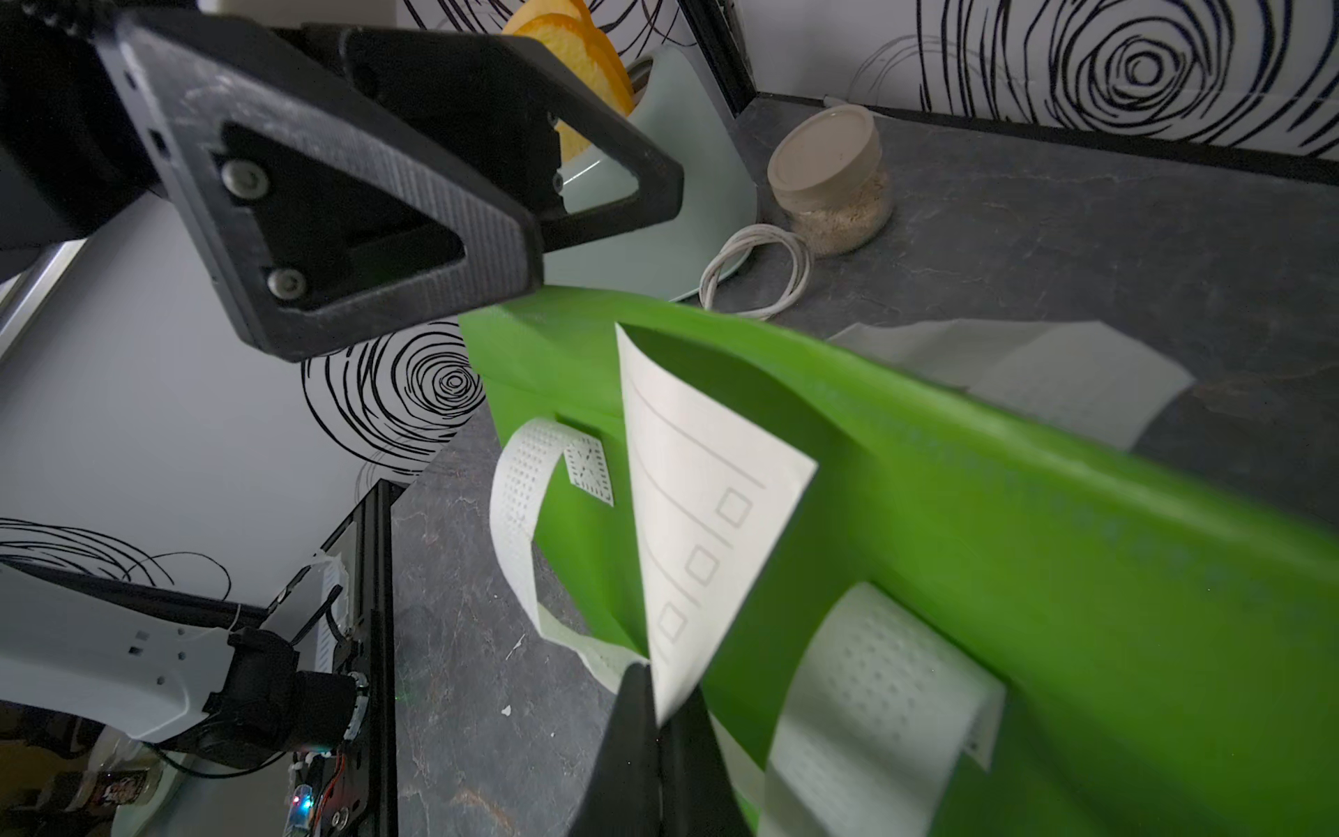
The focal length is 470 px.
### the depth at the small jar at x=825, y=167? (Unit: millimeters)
~335 millimetres

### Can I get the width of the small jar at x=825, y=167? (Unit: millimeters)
~80 millimetres

